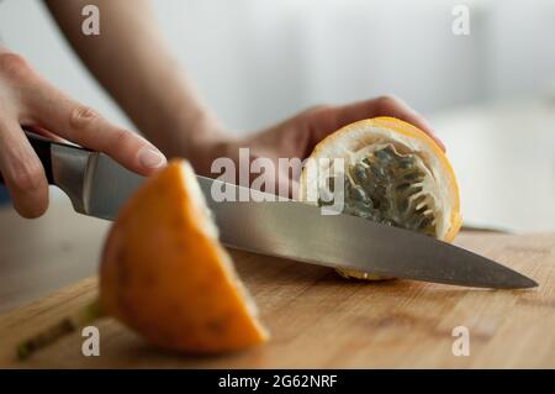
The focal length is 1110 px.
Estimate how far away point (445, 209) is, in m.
0.523
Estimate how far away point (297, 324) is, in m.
0.473
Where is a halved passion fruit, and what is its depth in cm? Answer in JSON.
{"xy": [389, 178], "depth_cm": 53.7}
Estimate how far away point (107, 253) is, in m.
0.425
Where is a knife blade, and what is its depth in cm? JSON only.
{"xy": [283, 226], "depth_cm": 52.0}
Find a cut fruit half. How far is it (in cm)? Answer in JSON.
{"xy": [176, 269], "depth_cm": 41.5}
